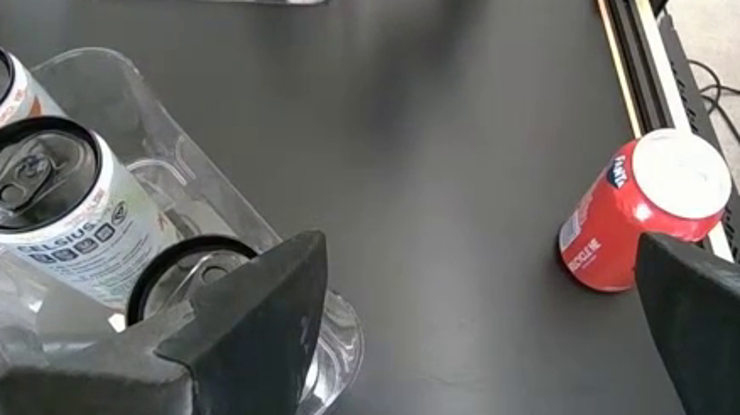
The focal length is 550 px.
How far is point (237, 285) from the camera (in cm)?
7.8
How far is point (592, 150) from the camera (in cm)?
44.4
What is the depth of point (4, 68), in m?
0.25
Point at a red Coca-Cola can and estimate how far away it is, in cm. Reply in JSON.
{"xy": [663, 186], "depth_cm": 28.5}
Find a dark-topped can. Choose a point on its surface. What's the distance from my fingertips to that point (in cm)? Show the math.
Where the fingertips would meet: at (481, 255), depth ~ 10.9 cm
Dark-topped can: at (51, 196), depth ~ 22.0 cm
Forward = object depth - fingertip depth = 22.0 - 10.9 = 11.1 cm
Right of the fingertips ~ -16.4 cm
Down from the fingertips ~ -0.5 cm
Total distance = sqrt(forward**2 + right**2 + down**2) = sqrt(11.1**2 + (-16.4)**2 + (-0.5)**2) = 19.8 cm
